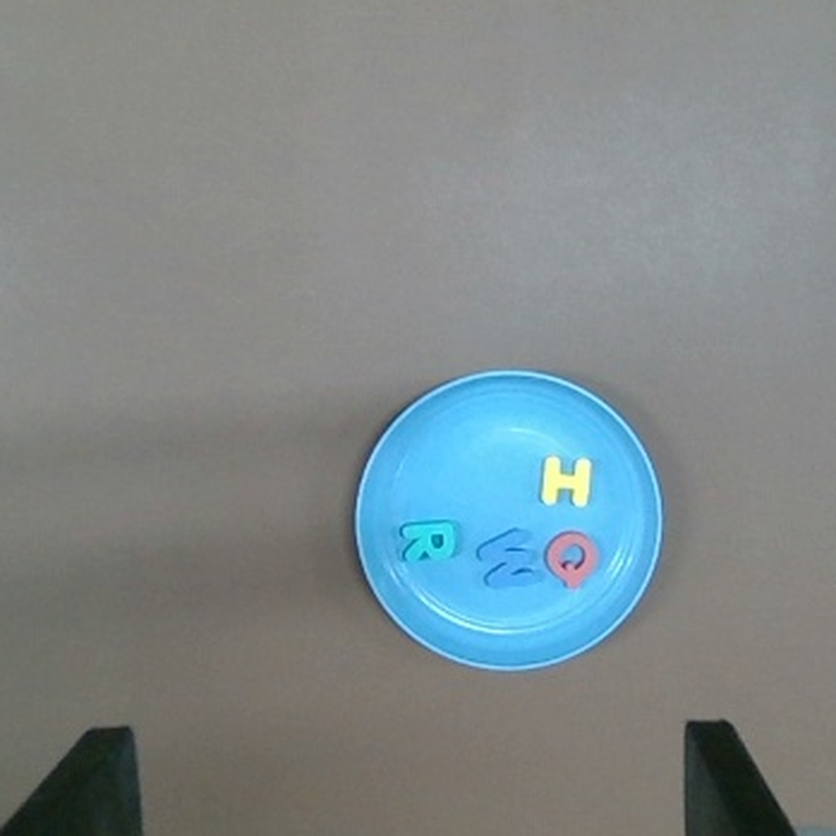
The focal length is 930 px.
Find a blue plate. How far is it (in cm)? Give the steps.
Position in the image: (509, 497)
Endpoints: (402, 414), (614, 626)
Span in the image = √((614 − 402)² + (626 − 414)²) = 300 px
Actual span ≈ 19.6 cm
Distance = focal length × actual span / span in the image = 930 × 19.6 / 300 = 60.8 cm
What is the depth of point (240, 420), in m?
0.616
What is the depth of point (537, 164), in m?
0.597
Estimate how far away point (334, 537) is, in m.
0.624
